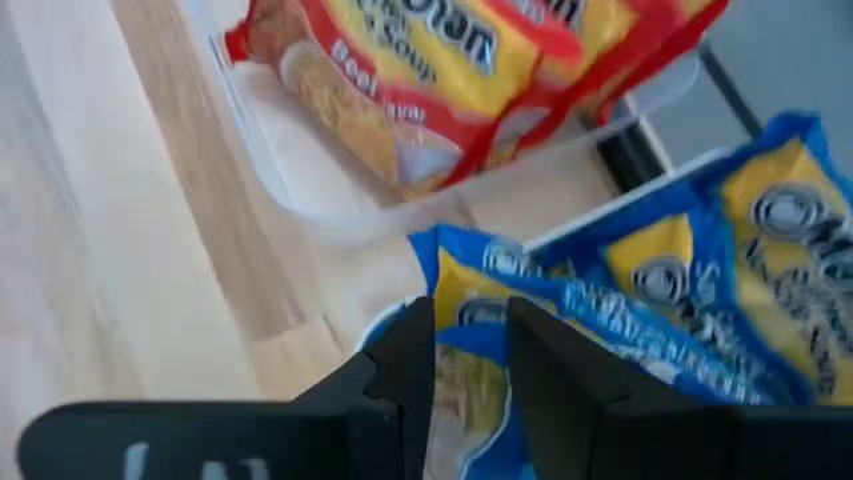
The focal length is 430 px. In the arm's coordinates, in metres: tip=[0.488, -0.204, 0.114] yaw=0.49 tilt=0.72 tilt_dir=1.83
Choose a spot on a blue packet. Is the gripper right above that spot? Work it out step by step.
Blue packet: at (467, 300)
Spot straight below the gripper: (446, 329)
Gap right in the picture ≈ 0.006 m
Gap up in the picture ≈ 0.008 m
Picture right, in the arm's axes = (cos(yaw), sin(yaw)) = (cos(0.49), sin(0.49)) = (0.882, 0.471)
Picture up, in the arm's axes = (-sin(yaw), cos(yaw)) = (-0.471, 0.882)
Move = gap right * picture right + gap up * picture up = 0.006 * (0.882, 0.471) + 0.008 * (-0.471, 0.882) = (0.002, 0.010) m
Target = tip + move = (0.488, -0.204) + (0.002, 0.010) = (0.490, -0.194) m
Length of the move = sqrt(0.002^2 + 0.010^2) = 0.010 m
Lined up (within 0.02 m)? 0.010 < 0.02, so yes
